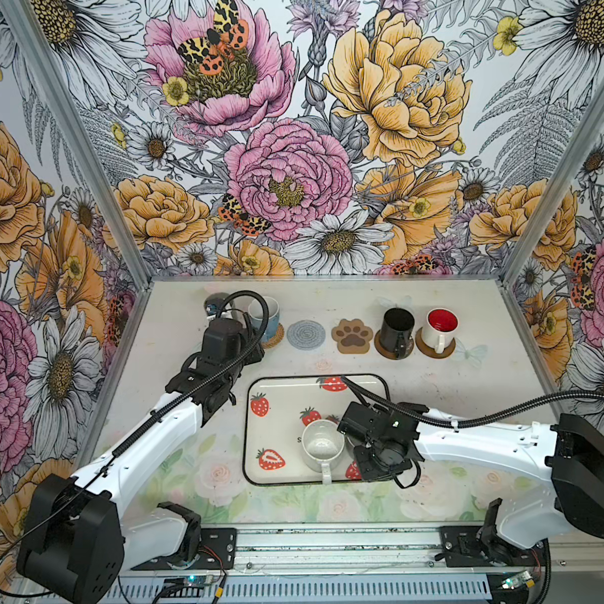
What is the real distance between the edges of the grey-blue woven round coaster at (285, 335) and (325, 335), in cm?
11.4
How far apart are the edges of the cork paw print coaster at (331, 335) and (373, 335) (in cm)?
12.0
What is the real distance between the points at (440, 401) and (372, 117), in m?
0.718
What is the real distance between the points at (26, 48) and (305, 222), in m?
0.707
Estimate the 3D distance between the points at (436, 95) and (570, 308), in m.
0.631
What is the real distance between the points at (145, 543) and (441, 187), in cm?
102.3
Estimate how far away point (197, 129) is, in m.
0.926
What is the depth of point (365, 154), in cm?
98.0
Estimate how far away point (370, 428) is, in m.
0.647
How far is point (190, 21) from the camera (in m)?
0.767
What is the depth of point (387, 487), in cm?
82.7
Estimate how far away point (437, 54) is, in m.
0.815
